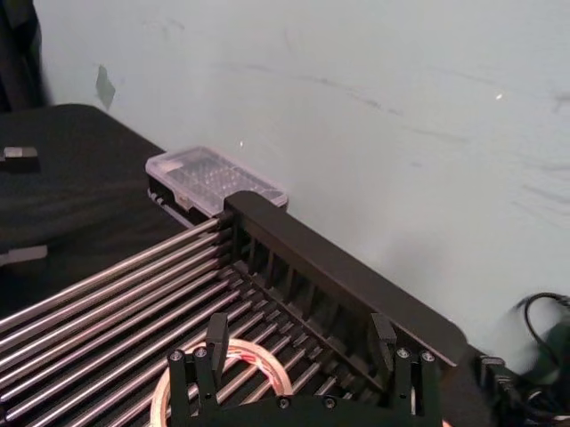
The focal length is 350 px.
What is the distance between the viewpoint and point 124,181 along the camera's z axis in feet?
1.56

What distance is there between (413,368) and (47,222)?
407 mm

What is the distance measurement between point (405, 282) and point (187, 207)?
0.802 feet

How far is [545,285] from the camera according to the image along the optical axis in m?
0.26

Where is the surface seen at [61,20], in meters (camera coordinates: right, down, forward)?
(-0.423, -0.372, 0.649)

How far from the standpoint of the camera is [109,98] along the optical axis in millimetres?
634

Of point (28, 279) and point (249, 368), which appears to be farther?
point (28, 279)

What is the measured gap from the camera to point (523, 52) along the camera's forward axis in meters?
0.22

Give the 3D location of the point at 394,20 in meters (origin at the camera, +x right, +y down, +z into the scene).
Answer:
(0.080, -0.149, 0.260)

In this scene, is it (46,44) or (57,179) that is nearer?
(57,179)

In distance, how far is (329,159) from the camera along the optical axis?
351 mm

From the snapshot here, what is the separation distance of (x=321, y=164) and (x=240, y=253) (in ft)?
0.40

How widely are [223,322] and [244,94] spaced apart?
0.982ft

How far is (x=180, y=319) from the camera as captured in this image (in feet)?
0.99

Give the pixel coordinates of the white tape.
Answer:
(223,378)

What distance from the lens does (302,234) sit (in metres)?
0.28

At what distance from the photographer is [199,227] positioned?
29.4 centimetres

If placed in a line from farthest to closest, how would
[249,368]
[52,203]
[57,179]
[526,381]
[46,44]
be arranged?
1. [46,44]
2. [57,179]
3. [52,203]
4. [526,381]
5. [249,368]
